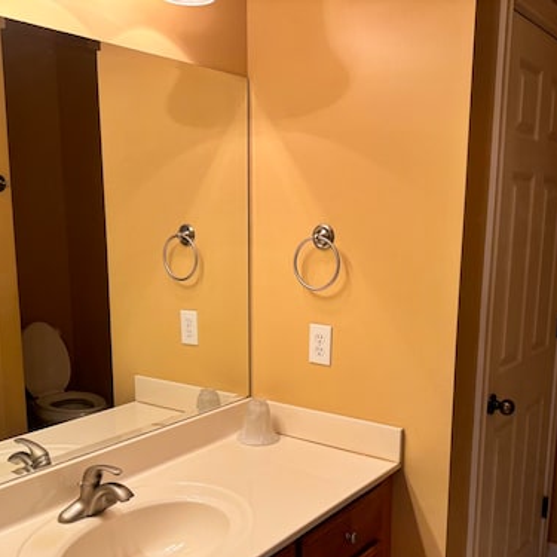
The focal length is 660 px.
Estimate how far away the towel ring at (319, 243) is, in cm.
190.3
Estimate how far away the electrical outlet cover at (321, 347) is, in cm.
197.0
